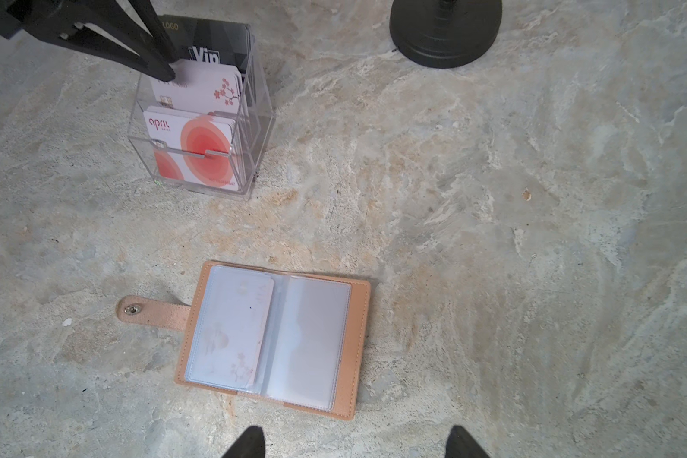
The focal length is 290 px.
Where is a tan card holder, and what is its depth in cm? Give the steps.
Location: (302, 319)
Edge pixels: (118, 317), (362, 351)
Span in the image = √((362 − 118)² + (351 − 317)²) = 246 px
True span ≈ 20.6 cm
Depth = focal length × true span / span in the image = 290 × 20.6 / 246 = 24.3 cm
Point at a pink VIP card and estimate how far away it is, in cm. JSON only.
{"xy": [204, 89], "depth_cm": 25.6}
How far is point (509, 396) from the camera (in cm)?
23.4
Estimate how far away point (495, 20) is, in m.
0.31
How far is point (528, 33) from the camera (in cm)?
31.5
